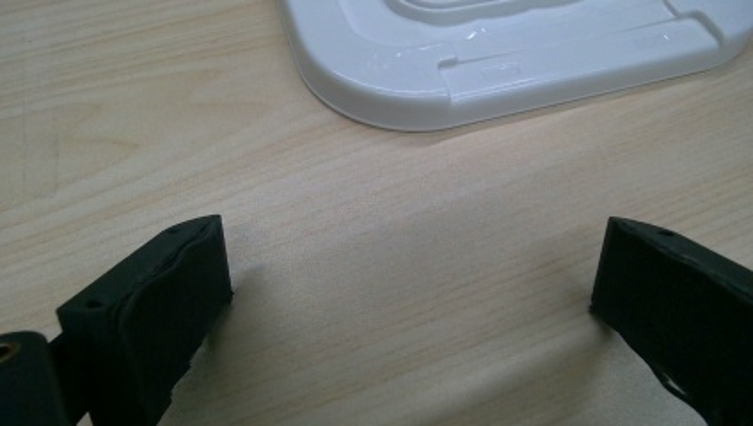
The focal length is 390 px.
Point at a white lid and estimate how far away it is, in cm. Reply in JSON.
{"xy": [535, 61], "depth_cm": 12.1}
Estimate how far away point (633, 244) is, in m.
0.074
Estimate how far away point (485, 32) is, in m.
0.129
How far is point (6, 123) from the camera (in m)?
0.125
